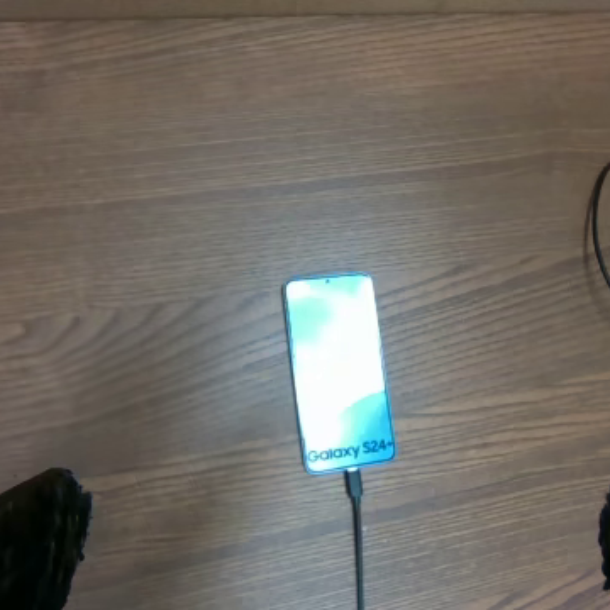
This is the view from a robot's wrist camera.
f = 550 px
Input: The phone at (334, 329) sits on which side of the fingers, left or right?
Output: Left
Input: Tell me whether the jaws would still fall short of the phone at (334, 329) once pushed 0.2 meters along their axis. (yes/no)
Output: Yes
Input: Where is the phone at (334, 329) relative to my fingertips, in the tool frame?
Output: Left 0.015 meters, then down 0.147 meters, then forward 0.333 meters
